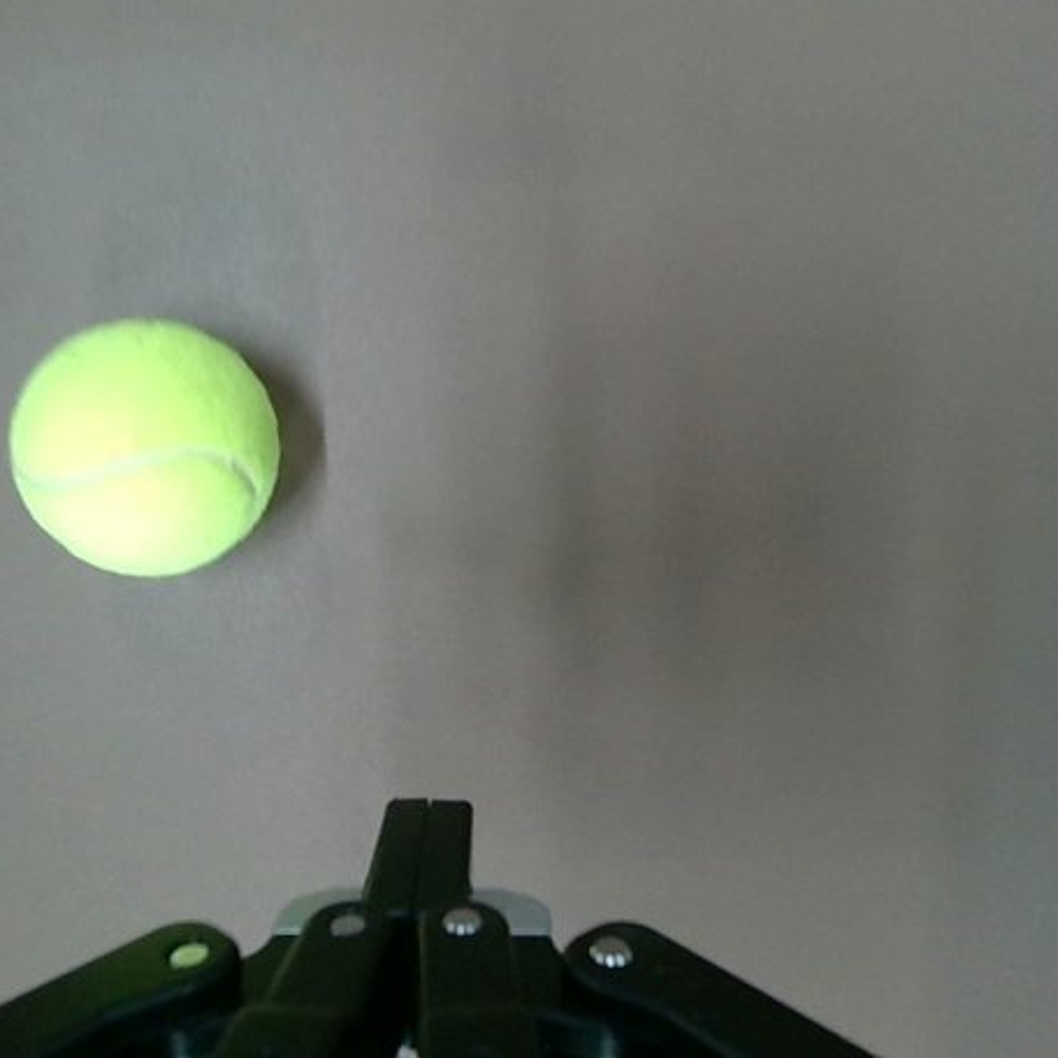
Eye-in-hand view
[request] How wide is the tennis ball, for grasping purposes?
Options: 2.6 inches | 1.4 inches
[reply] 2.6 inches
